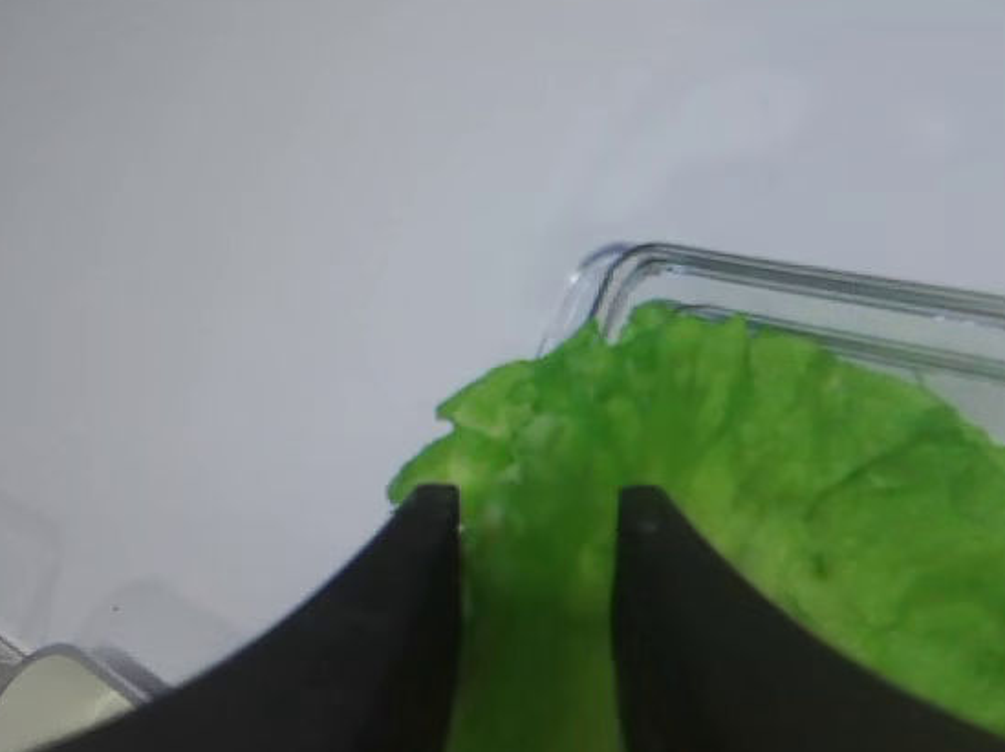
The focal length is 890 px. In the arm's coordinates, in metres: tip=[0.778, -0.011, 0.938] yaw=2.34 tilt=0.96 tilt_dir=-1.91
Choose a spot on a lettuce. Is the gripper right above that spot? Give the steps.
Lettuce: at (910, 538)
Where the gripper would land: (536, 552)
Error right in the picture: about 0.041 m
Error up in the picture: about 0.008 m
Picture right, in the arm's axes = (cos(yaw), sin(yaw)) = (cos(2.34), sin(2.34)) = (-0.696, 0.718)
Picture up, in the arm's axes = (-sin(yaw), cos(yaw)) = (-0.718, -0.696)
Move = error right * picture right + error up * picture up = 0.041 * (-0.696, 0.718) + 0.008 * (-0.718, -0.696) = (-0.034, 0.024) m
New position = tip + move = (0.778, -0.011) + (-0.034, 0.024) = (0.744, 0.013) m
Distance to move = sqrt((-0.034)^2 + 0.024^2) = 0.042 m
Lined up (within 0.02 m)? 0.042 >= 0.02, so no
